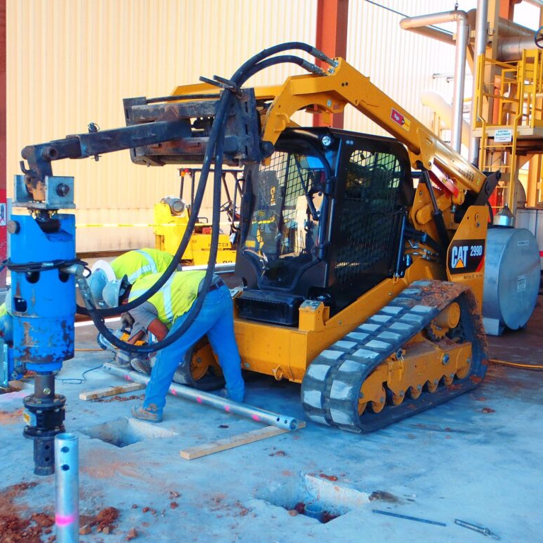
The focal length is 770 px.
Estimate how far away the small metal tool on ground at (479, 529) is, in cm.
440.0
